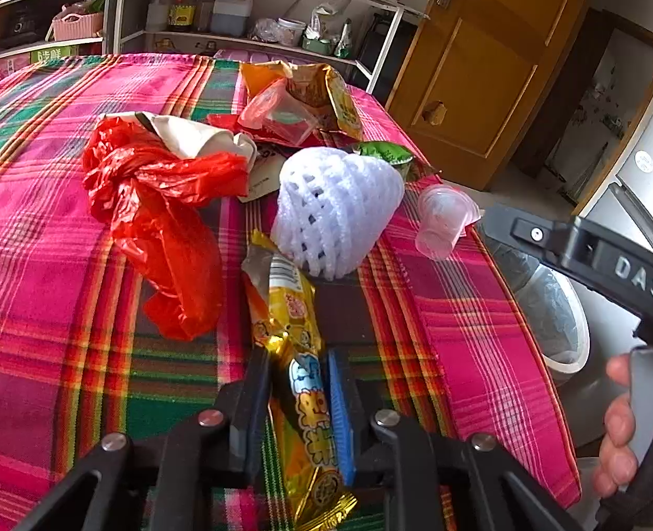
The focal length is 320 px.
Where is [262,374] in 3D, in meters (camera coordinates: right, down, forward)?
(-0.019, 0.034, 0.093)

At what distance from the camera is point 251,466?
0.062 meters

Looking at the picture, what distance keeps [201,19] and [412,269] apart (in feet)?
4.823

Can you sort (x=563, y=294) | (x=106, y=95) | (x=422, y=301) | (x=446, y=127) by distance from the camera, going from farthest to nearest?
(x=446, y=127) → (x=563, y=294) → (x=106, y=95) → (x=422, y=301)

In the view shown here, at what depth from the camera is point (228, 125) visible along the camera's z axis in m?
0.205

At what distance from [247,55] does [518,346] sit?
1.372 metres

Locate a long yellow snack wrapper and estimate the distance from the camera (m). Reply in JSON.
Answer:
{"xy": [301, 374], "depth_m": 0.103}

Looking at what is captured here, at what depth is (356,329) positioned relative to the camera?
15.5 cm

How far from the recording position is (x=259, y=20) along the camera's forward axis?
42.50 inches

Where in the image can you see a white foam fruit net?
(332, 212)

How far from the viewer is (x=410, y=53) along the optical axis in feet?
3.488

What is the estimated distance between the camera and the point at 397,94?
120.6 cm

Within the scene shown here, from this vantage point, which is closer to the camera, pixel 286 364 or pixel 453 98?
pixel 286 364

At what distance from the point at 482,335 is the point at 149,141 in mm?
219

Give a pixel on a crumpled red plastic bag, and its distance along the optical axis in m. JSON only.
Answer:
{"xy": [155, 206], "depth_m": 0.112}

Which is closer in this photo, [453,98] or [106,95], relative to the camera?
[106,95]

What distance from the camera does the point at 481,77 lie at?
3.776 ft

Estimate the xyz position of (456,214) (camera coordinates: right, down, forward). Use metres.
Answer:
(0.091, -0.036, 0.209)

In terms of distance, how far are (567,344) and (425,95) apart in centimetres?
122.1

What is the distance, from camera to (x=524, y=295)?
1.406 feet
